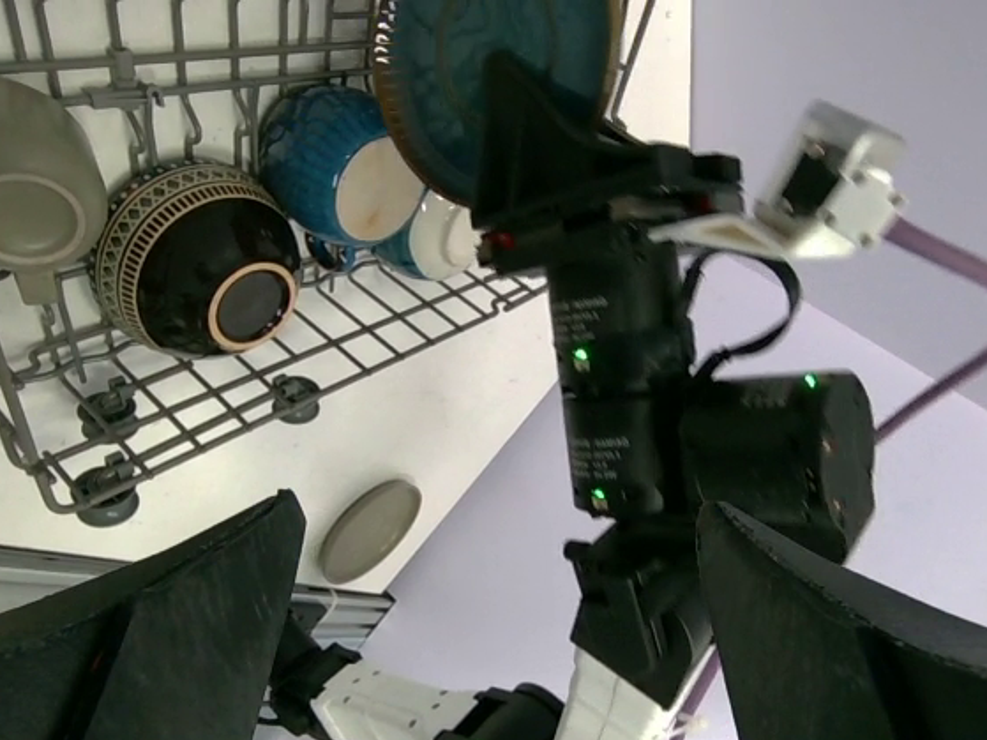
Compared with the jaws, is the teal plate seen at (435, 45) on the left or the right?

Left, that's it.

By how much, and which way, is the beige cup seen at (36, 195) off to the side of the gripper?

Close to 184mm to the left.

How far ahead of your fingertips is the beige cup seen at (36, 195), counting only the way the gripper faces?

Close to 152mm.

What distance separates the teal plate seen at (435, 45) from the camera?

Roughly 335mm from the viewpoint.

